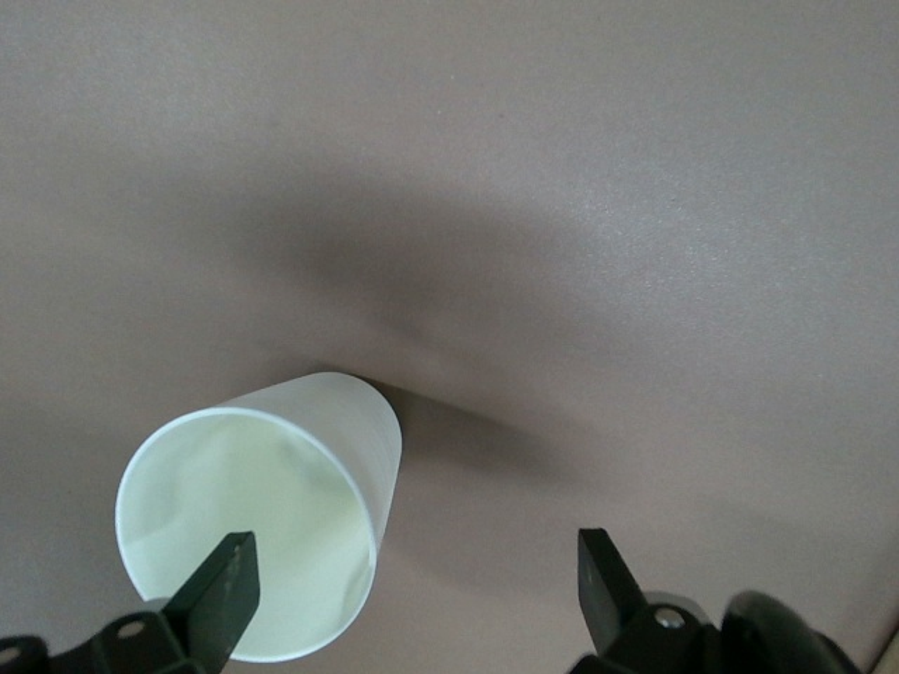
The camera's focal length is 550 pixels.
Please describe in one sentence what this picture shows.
A white cup stands on a plain greyish-brown surface, with the two black jaws of a gripper visible along the bottom edge of the view.
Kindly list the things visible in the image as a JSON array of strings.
["white cup", "black gripper jaws", "greyish-brown surface"]
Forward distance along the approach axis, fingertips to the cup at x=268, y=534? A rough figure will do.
about 1 inch
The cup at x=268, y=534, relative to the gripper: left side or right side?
left
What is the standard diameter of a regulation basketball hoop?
A regulation basketball hoop has an inside diameter of 18 inches, or about 46 centimetres.
